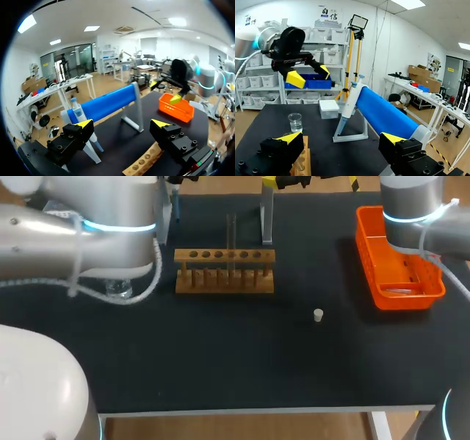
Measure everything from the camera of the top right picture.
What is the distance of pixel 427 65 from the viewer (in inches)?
133.08

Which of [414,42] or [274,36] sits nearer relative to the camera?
[274,36]

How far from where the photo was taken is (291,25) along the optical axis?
176.6 centimetres

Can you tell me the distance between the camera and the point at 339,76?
244.8 centimetres

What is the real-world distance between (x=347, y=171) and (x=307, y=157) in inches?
5.94

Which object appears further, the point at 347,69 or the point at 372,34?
the point at 372,34

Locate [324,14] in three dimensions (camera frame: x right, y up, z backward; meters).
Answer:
(-0.570, 1.642, -1.931)

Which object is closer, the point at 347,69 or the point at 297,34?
the point at 297,34

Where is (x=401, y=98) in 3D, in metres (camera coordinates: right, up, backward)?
(1.292, -0.253, -2.618)

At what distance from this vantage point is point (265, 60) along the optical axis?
141.3cm

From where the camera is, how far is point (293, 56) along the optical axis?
25.3cm

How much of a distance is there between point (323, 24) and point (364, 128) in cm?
230.6

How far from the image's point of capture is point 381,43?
2564 millimetres

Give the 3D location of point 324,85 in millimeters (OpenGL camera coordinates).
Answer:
(-481, 43, -1810)

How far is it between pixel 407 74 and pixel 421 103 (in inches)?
40.25

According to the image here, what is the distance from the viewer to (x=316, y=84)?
1757mm

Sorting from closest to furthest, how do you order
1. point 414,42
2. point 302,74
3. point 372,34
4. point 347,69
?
point 347,69
point 302,74
point 372,34
point 414,42

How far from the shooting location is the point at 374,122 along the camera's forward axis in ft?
0.773

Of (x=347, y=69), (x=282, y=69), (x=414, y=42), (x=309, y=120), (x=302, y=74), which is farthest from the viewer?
(x=414, y=42)

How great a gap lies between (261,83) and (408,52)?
3913 mm

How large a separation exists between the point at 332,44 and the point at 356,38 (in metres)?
0.510

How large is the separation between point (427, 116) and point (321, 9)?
3.740 meters

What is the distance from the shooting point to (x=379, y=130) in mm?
212
